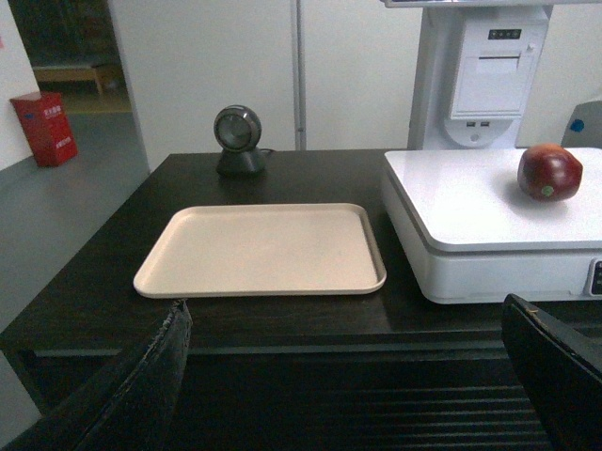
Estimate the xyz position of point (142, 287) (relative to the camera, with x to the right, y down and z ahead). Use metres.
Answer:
(-0.199, 0.065, 0.448)

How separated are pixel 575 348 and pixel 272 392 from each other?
38.0 cm

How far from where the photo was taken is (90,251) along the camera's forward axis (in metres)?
0.533

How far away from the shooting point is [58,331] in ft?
1.309

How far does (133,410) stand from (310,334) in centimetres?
32.3

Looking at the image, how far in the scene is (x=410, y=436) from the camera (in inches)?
17.67

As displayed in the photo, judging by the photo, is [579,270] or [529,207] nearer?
[579,270]

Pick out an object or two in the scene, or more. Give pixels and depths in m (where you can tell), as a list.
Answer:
- scale (451,202)
- mango (548,172): 0.402 m

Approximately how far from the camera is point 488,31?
0.551m

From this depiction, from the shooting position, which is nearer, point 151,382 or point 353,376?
point 151,382

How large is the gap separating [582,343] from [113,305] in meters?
0.456

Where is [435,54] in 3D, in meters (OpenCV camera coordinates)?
(0.201, -0.290, 0.607)

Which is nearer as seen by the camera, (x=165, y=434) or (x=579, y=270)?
(x=165, y=434)

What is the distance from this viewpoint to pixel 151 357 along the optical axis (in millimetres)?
80

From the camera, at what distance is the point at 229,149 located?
74.3cm

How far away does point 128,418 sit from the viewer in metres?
0.072

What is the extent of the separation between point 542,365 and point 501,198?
0.408 metres

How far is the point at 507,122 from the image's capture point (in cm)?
64.3
